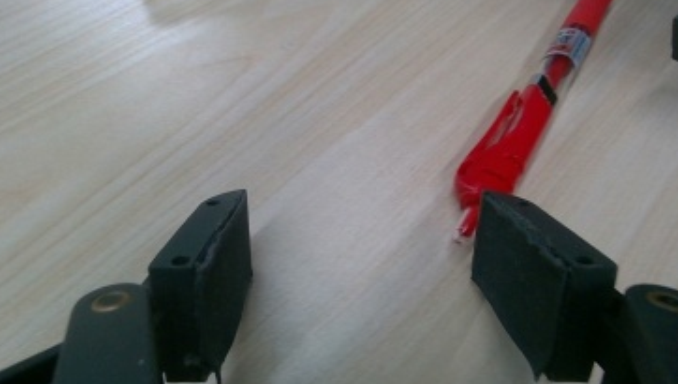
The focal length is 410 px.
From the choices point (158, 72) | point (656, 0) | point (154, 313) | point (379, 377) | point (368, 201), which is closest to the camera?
point (154, 313)

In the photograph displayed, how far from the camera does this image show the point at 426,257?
0.110 meters

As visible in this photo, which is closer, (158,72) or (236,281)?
(236,281)

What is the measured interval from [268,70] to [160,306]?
9.9 centimetres

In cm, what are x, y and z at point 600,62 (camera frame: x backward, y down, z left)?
(-15.2, -4.8, -9.6)

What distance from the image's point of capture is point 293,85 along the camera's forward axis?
0.138 meters

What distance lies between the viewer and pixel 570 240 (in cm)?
7.1

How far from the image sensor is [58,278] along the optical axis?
0.331ft

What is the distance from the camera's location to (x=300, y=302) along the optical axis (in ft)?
0.335

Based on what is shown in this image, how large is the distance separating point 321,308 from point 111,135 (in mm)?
85

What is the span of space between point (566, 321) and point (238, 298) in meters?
0.061

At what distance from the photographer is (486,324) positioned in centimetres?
10.2

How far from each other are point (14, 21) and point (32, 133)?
59mm

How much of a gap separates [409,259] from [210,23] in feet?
0.375

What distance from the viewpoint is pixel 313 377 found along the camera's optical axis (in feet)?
0.308

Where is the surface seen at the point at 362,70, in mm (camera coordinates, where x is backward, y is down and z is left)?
(-144, -43, -8)

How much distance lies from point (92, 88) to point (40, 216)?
48mm

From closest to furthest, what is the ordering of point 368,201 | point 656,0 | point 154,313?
1. point 154,313
2. point 368,201
3. point 656,0

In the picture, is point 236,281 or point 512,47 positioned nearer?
point 236,281

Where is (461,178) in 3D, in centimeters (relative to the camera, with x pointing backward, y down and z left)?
(-11.8, -0.4, -3.5)

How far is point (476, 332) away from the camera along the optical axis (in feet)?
0.332

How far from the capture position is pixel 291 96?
13.6 centimetres

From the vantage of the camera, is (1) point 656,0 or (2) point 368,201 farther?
(1) point 656,0
